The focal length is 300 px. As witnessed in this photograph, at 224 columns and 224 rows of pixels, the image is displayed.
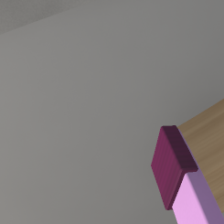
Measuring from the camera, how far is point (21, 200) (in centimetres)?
18.4

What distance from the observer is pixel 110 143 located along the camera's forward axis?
170 mm

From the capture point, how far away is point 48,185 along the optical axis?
0.180 meters

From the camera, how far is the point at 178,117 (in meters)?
0.169

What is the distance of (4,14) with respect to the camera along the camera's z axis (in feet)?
0.388
